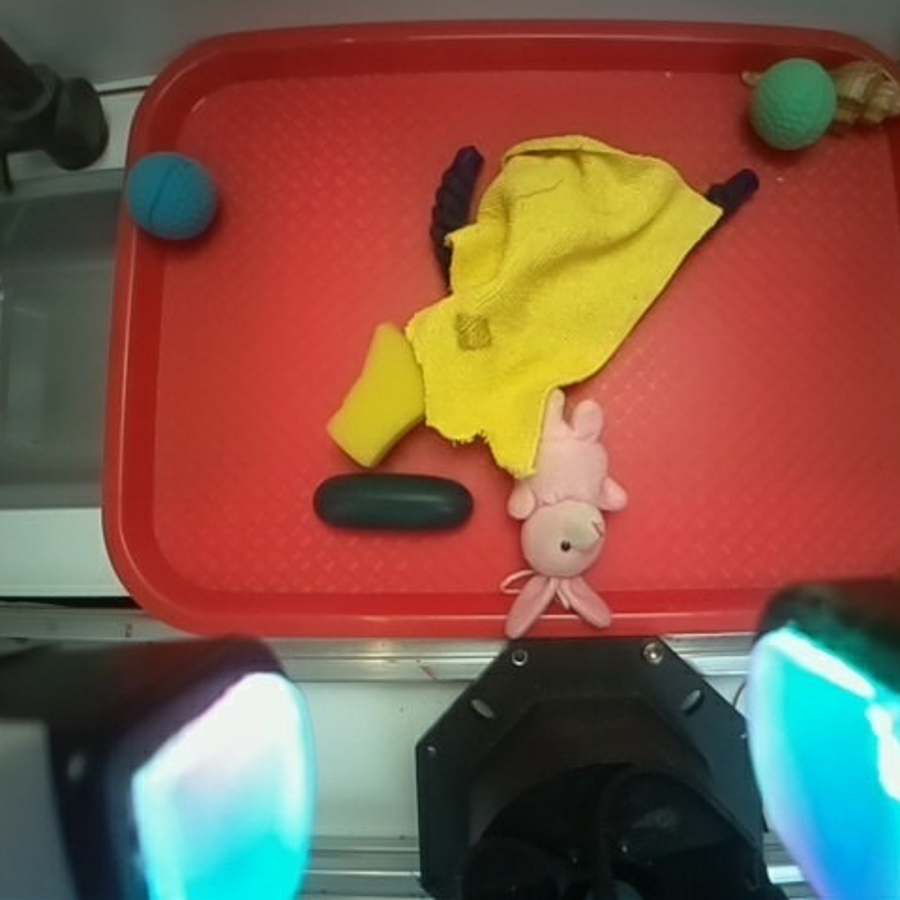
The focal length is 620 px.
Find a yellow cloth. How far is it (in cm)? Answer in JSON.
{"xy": [554, 282], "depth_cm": 28.3}
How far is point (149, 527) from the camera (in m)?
0.293
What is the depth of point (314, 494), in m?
0.299
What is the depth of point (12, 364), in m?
0.316
